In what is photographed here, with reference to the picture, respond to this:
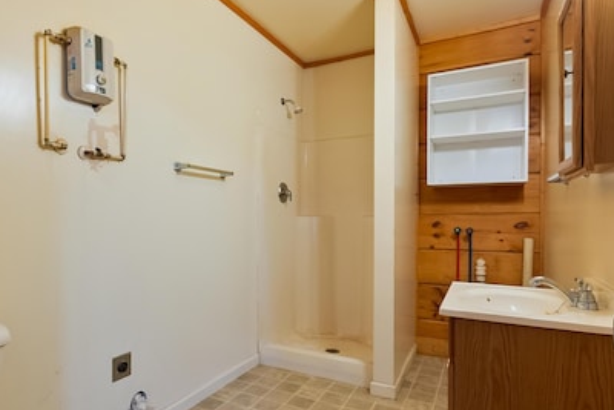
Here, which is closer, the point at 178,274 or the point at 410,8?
the point at 178,274

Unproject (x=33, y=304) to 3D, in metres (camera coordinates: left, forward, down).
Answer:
(0.99, 1.30, 0.36)

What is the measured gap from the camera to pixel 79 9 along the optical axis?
1.52m

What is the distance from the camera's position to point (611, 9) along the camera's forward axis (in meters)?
1.47

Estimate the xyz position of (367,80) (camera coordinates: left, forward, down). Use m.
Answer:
(-0.45, 3.44, -0.99)

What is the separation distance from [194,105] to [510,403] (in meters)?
1.90

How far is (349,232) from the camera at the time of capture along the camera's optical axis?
3392mm

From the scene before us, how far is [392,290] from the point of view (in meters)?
2.49

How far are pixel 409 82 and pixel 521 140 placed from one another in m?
0.87

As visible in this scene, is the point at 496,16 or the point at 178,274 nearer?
the point at 178,274

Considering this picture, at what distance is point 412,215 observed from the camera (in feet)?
10.3

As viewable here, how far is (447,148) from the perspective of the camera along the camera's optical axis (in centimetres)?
330

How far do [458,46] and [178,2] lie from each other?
2.16 m

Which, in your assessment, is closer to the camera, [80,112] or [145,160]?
[80,112]

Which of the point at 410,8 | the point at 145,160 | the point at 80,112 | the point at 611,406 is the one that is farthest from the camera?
the point at 410,8

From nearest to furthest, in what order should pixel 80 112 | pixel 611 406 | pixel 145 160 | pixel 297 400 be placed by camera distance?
pixel 611 406 < pixel 80 112 < pixel 145 160 < pixel 297 400

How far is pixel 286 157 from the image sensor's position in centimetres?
329

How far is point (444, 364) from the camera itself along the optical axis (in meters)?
3.11

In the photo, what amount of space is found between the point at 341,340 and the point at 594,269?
1887 mm

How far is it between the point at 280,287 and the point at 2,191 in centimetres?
216

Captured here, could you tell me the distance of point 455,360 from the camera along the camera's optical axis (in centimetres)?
135

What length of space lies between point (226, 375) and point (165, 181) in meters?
1.30

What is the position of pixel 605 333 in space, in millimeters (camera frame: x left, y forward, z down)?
(-787, 1231, 354)
